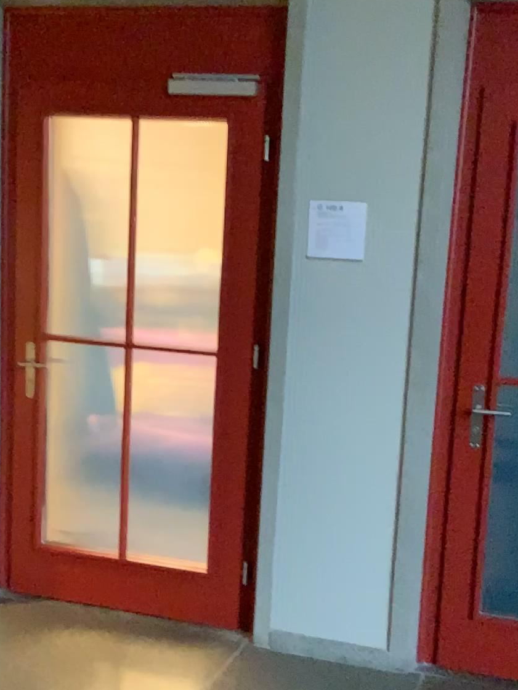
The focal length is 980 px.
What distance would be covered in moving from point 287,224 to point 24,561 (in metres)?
1.79

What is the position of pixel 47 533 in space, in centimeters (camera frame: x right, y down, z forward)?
(-88, 79, 414)

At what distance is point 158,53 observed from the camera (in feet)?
12.3

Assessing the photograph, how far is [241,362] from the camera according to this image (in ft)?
12.3

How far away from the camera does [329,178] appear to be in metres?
3.52

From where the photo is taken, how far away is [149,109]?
376 cm

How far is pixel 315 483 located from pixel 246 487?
31 centimetres

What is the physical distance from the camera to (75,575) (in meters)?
4.05

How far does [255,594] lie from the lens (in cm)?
376

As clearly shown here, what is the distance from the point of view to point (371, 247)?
349 cm

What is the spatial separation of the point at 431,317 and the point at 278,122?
2.93 feet

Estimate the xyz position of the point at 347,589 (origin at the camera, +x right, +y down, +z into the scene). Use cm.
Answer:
(33, 91, 363)

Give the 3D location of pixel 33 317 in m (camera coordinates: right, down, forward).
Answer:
(-0.91, -0.11, 4.01)

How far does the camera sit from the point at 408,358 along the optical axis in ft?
11.4

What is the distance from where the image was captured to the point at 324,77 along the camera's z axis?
348 cm
